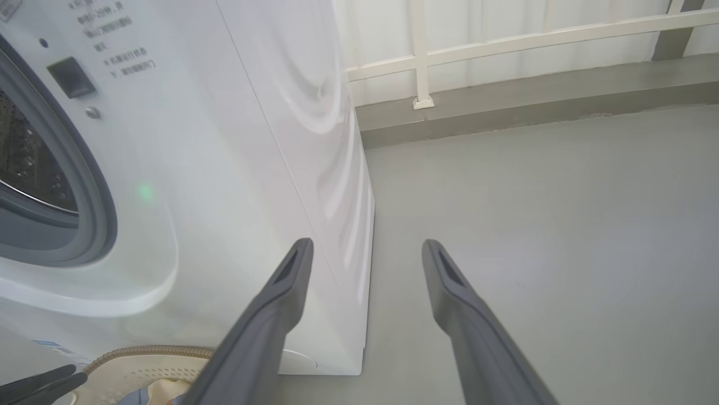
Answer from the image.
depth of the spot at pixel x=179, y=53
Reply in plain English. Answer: The z-distance from the camera to the spot at pixel x=179, y=53 is 139 millimetres.
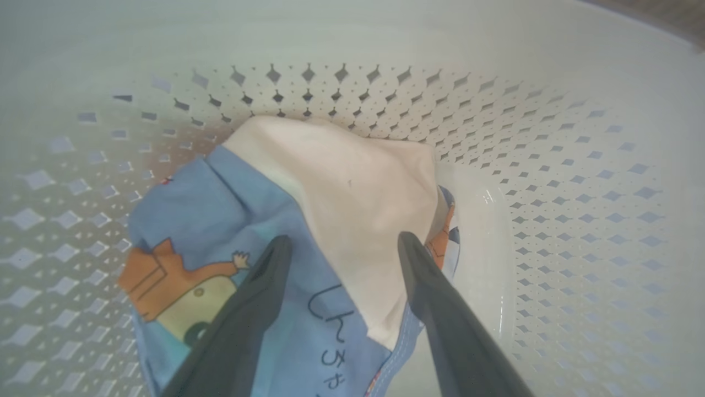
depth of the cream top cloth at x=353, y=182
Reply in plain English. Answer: The z-distance from the camera to the cream top cloth at x=353, y=182 is 140 millimetres.
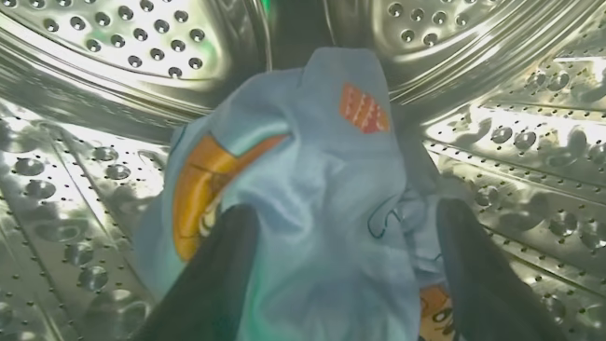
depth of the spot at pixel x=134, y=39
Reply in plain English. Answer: The z-distance from the camera to the spot at pixel x=134, y=39 is 306 millimetres.
